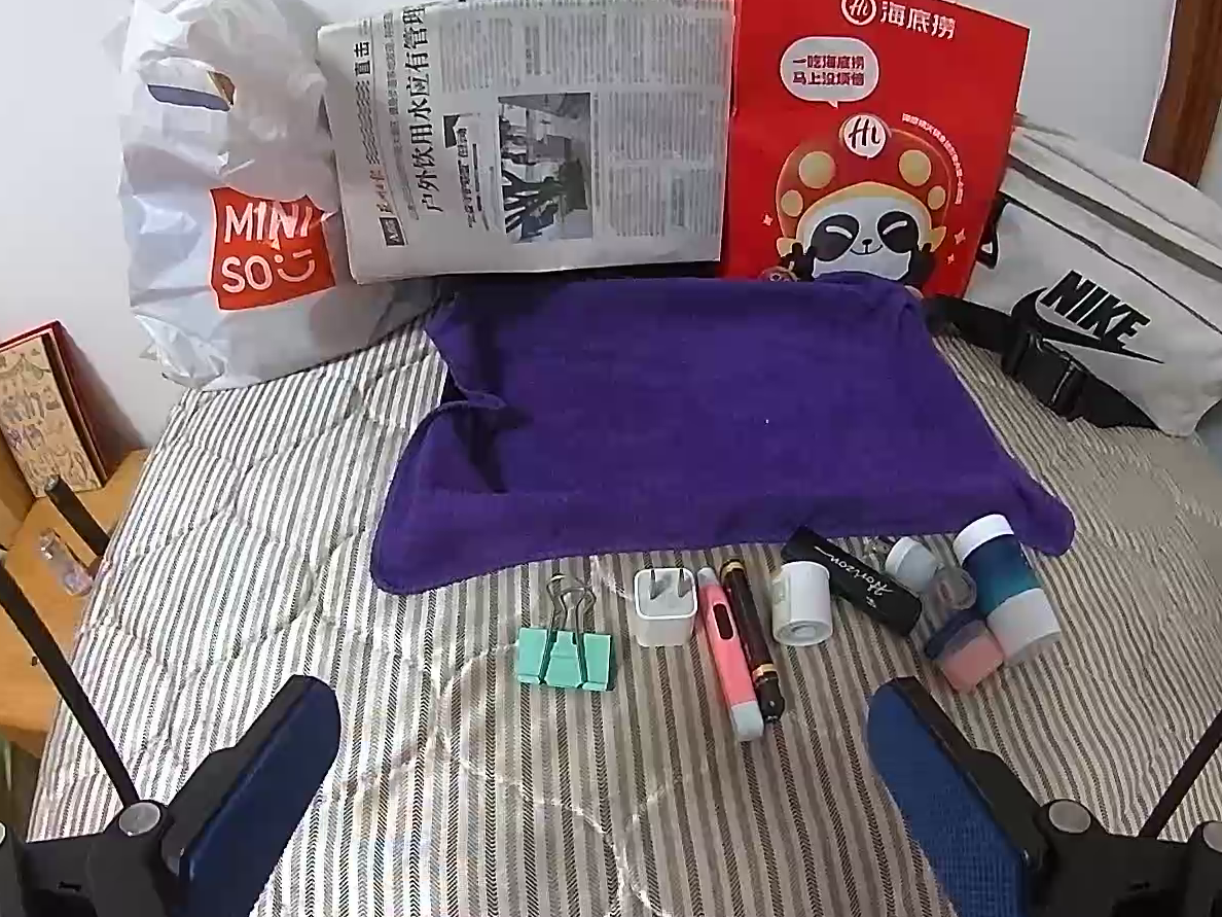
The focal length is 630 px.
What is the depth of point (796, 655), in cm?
28.5
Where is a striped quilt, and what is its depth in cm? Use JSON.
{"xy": [533, 903], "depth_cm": 21.1}
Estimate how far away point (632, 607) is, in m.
0.305
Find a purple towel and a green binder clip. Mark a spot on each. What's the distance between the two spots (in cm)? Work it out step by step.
Purple towel: at (607, 415), depth ≈ 38.8 cm
Green binder clip: at (550, 657), depth ≈ 27.6 cm
Offset across the image ≈ 12.5 cm
Depth offset = 38.8 − 27.6 = 11.2 cm
Straight-line distance = √(offset across the image² + depth offset²) = √(12.5² + 11.2²) = 16.8 cm
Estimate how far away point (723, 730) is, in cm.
26.2
